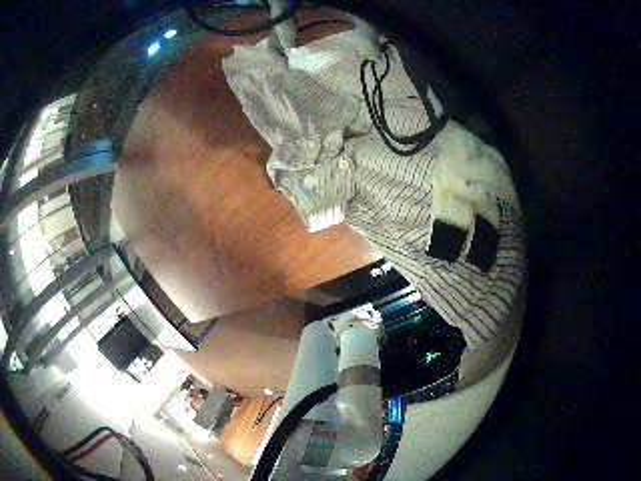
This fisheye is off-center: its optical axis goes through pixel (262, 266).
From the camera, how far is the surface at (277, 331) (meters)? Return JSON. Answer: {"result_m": 1.57}
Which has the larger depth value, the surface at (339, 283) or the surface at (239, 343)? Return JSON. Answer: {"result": "surface at (239, 343)"}
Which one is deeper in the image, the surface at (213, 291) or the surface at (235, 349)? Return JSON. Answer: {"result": "surface at (235, 349)"}
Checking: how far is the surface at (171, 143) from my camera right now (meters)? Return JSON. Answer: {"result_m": 0.22}
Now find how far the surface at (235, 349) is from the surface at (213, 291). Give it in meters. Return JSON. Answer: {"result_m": 2.26}
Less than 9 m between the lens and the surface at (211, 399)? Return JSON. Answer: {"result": true}
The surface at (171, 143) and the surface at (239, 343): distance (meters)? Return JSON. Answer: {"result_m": 2.31}
